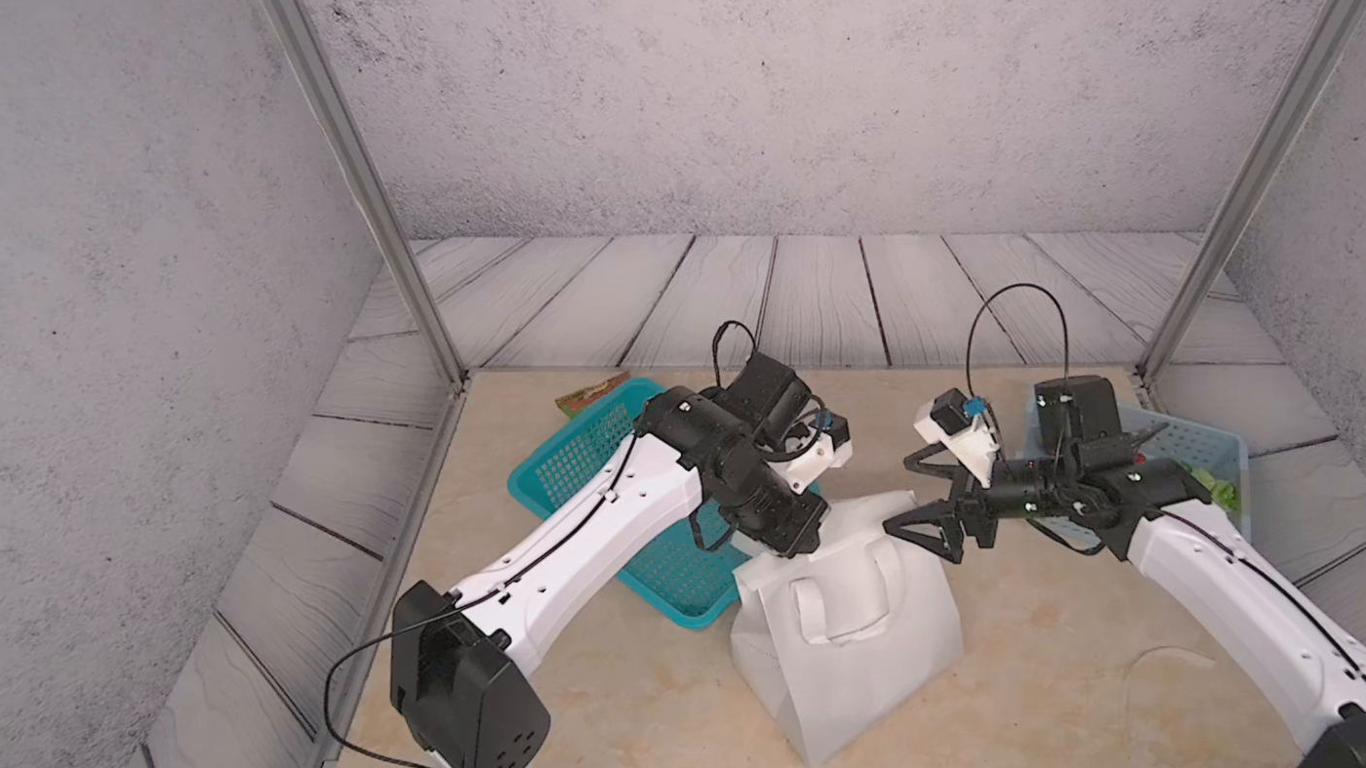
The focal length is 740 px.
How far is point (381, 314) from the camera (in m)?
1.080
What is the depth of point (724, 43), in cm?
88.2
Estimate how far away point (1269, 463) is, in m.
1.005
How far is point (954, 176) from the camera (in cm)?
101.0
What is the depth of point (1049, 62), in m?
0.898
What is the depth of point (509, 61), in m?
0.896
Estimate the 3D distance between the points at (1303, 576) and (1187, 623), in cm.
14.9
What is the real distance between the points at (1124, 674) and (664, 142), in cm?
88.6
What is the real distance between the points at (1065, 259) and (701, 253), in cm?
55.3
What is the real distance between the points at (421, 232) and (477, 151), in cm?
17.2
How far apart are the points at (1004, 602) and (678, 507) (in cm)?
60.4
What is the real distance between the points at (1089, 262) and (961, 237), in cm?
21.1
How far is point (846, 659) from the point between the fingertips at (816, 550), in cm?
11.6
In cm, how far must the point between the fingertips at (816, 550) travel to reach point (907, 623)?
13.9
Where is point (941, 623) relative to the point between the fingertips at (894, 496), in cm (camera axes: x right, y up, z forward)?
6.2, -14.6, 5.3
